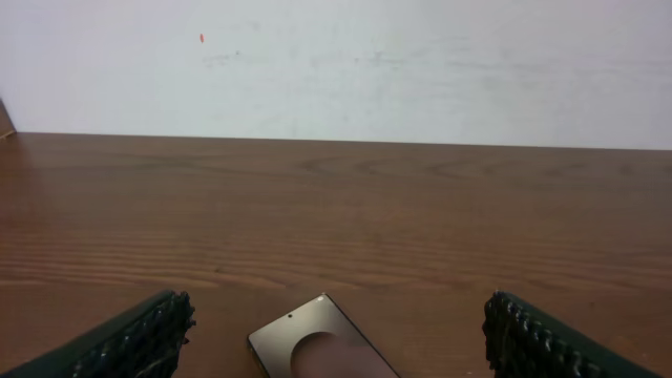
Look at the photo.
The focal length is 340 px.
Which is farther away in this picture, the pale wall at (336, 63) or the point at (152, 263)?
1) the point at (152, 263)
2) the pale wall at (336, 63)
2
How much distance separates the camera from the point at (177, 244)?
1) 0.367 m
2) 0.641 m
1
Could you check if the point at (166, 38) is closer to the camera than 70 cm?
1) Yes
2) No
1
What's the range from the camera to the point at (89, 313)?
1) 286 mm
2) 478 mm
1
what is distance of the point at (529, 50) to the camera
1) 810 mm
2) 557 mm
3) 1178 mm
2
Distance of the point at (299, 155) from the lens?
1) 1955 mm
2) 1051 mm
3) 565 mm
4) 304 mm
3
